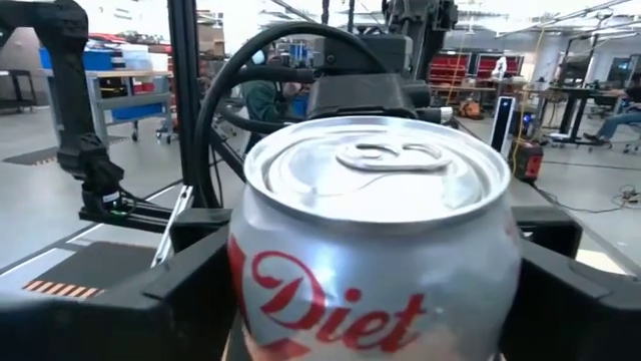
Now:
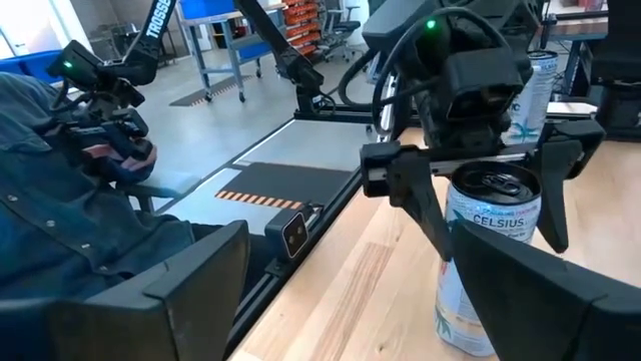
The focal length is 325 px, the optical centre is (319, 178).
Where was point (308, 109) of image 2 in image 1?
[96, 210]
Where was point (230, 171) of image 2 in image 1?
[60, 253]
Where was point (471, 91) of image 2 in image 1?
moved
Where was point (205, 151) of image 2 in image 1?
[33, 224]
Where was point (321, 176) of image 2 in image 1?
hidden
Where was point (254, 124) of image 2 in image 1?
hidden
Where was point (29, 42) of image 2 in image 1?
out of view
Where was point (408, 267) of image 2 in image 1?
out of view
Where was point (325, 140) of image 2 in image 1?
hidden
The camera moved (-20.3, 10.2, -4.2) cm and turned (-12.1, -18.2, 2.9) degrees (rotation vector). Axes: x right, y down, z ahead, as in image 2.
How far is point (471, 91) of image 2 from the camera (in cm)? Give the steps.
Same point in image 1: it moved, so can't triangulate
Estimated depth: about 19.9 cm
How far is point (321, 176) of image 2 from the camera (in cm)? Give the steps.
Same point in image 1: hidden, so can't triangulate
Estimated depth: about 224.6 cm
